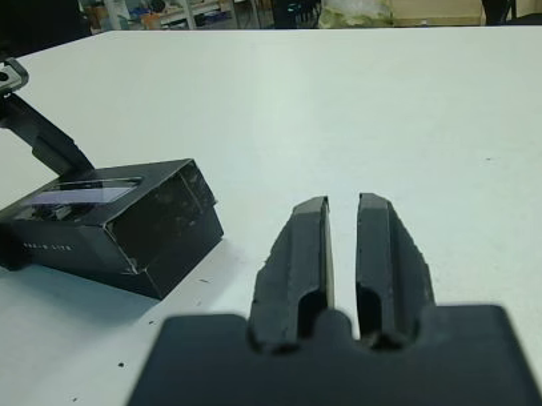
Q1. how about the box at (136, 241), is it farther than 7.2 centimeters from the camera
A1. yes

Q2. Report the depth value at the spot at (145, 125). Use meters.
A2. The z-distance from the camera to the spot at (145, 125) is 0.401 meters.

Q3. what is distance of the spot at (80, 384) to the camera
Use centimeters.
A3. The spot at (80, 384) sits 16.0 centimeters from the camera.

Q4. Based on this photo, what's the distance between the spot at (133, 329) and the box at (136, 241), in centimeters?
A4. Taking depth into account, the spot at (133, 329) and the box at (136, 241) are 3.7 centimeters apart.

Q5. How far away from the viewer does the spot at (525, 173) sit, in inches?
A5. Relative to the camera, the spot at (525, 173) sits at a depth of 8.5 inches.

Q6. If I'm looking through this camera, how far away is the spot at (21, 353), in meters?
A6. Measured from the camera, the spot at (21, 353) is 0.181 meters away.

